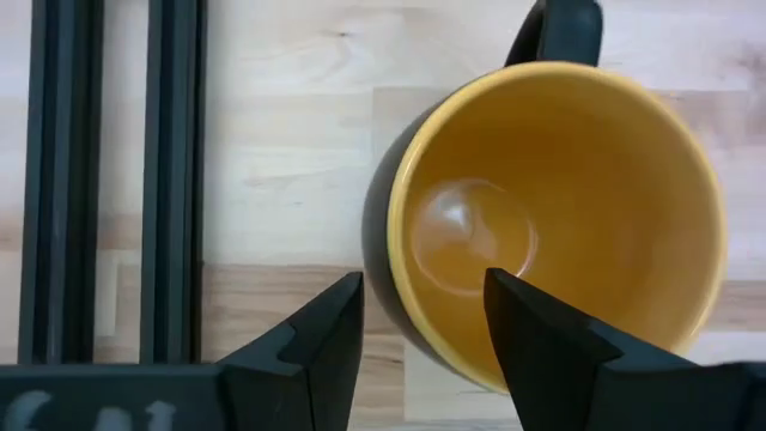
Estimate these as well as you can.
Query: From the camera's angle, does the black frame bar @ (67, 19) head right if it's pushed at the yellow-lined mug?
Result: Yes
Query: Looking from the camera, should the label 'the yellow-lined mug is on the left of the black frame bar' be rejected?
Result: Yes
